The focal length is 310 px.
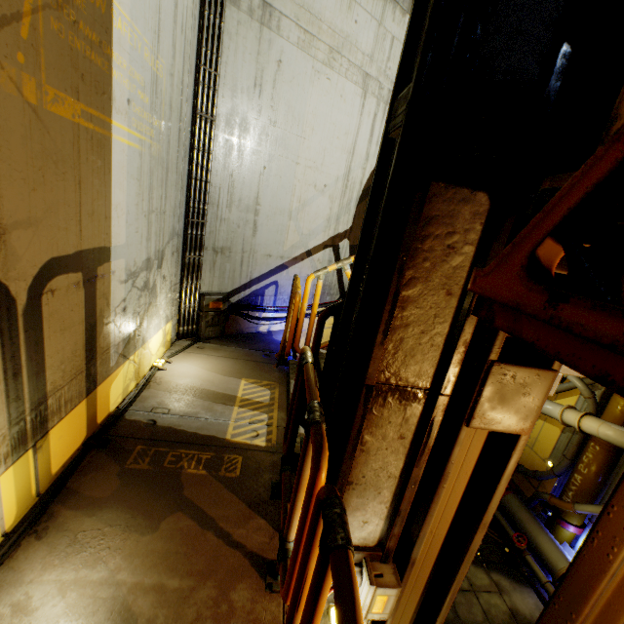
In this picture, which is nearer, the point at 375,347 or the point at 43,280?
the point at 375,347

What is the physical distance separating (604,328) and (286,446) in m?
2.42

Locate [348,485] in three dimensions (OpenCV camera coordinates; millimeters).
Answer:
(254, 1200, 2164)

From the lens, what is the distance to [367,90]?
607cm

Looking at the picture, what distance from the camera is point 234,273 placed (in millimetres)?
5609

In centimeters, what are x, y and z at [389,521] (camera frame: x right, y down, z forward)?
(57, 154, 229)

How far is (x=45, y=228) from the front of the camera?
2.02 metres

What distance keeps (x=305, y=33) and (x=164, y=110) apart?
308 cm

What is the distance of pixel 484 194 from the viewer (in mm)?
1646

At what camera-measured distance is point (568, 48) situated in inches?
55.9

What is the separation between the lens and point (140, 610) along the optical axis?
1848mm

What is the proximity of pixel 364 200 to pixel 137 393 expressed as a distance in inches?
228

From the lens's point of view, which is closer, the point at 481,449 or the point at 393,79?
the point at 481,449

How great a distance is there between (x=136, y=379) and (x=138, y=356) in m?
0.31

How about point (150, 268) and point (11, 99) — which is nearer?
point (11, 99)

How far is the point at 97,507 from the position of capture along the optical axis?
2375 mm

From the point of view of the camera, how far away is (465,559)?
93.3 inches

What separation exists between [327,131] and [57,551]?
21.4 feet

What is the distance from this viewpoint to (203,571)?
2102 millimetres

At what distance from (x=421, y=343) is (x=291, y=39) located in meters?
5.44

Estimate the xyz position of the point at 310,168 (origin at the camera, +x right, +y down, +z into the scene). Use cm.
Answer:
(-3, -270, 586)

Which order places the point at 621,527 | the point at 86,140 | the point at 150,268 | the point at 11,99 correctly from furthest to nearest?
the point at 150,268 → the point at 621,527 → the point at 86,140 → the point at 11,99

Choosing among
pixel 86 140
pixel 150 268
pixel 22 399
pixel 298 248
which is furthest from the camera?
pixel 298 248
